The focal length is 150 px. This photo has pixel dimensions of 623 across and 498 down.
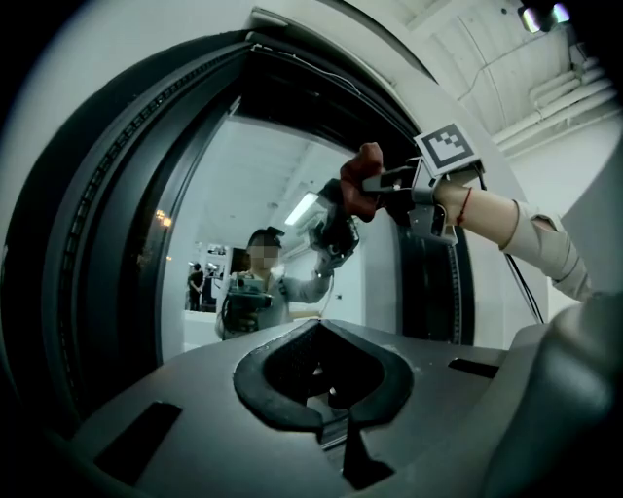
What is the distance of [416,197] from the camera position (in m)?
0.165

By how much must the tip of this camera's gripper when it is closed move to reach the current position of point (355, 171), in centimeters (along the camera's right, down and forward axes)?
(6.7, -19.6, 13.7)

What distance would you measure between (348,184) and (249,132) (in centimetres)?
185.3

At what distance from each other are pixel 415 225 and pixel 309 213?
2945 mm

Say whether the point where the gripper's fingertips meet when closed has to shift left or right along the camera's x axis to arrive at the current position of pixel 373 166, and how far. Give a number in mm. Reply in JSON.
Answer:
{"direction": "right", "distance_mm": 92}

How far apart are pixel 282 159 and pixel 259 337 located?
213.4cm

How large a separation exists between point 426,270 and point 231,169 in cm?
254.2

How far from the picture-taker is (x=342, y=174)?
0.270 metres

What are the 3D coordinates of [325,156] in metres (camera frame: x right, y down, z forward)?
(0.133, -1.184, 1.681)

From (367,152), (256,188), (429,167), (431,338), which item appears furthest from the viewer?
(256,188)

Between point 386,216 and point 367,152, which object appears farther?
point 386,216

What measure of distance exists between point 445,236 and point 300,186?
2.353 meters

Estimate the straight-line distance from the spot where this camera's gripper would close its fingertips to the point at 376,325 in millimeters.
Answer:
580

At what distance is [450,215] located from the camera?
15.4cm

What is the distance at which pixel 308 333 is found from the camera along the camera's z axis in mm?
90

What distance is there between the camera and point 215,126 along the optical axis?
0.268 meters

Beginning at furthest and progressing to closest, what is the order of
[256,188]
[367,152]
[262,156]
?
[256,188]
[262,156]
[367,152]

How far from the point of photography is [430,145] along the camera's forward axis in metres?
0.133

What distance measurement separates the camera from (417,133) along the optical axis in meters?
0.430

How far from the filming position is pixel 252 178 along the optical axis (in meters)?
2.086

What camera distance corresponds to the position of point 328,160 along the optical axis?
5.761 feet

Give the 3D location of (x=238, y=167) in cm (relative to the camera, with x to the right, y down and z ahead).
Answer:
(-113.9, -120.6, 186.6)

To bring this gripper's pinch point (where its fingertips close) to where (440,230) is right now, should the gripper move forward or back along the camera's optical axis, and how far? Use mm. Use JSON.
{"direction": "forward", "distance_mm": 53}

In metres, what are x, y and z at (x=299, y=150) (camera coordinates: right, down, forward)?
(-0.197, -1.237, 1.628)

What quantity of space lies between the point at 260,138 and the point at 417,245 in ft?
6.342

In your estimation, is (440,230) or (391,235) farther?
(391,235)

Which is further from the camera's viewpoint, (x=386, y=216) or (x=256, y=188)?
(x=256, y=188)
